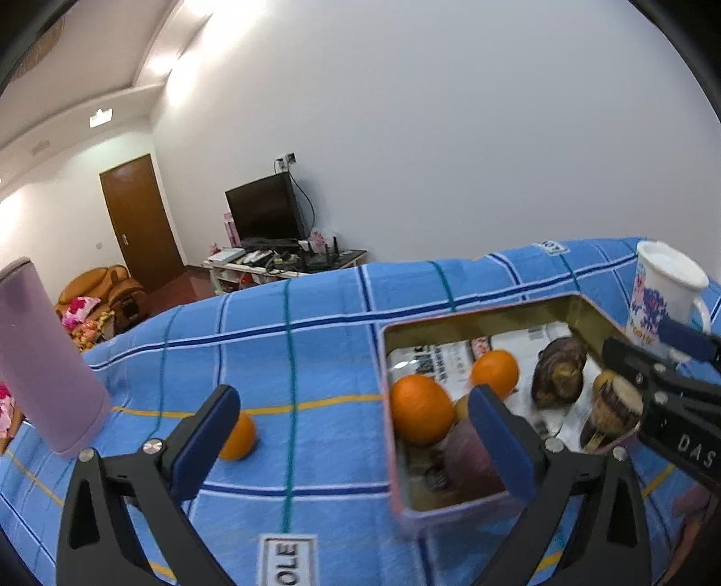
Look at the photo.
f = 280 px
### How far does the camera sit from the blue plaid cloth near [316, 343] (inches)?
10.0 in

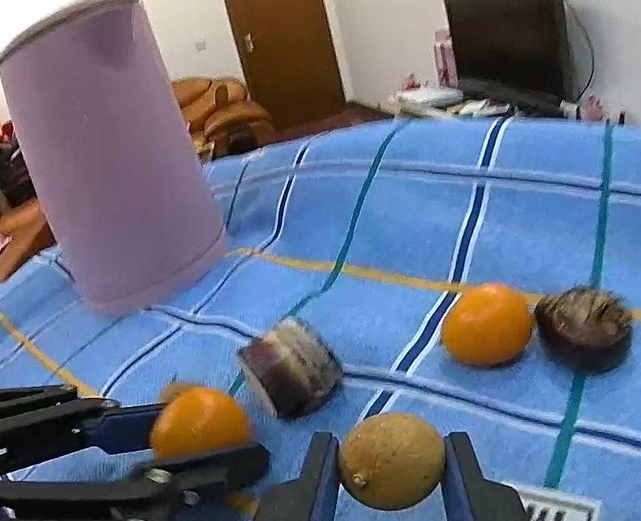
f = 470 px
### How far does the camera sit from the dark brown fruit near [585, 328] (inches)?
6.7 in

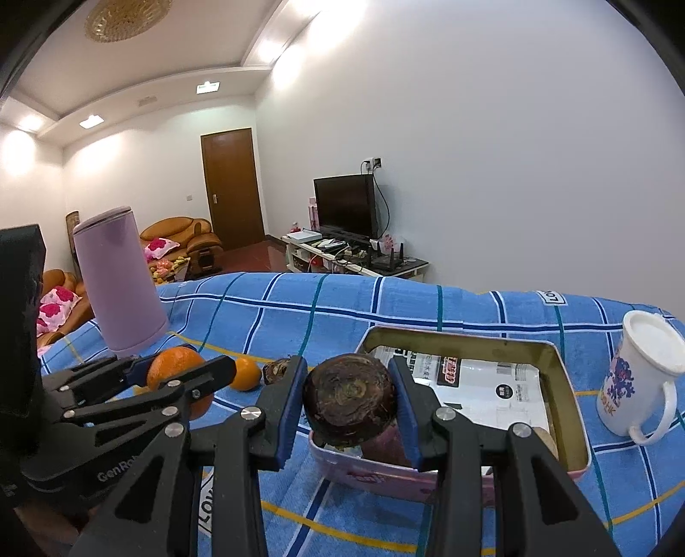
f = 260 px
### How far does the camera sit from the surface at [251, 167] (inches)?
152.5 in

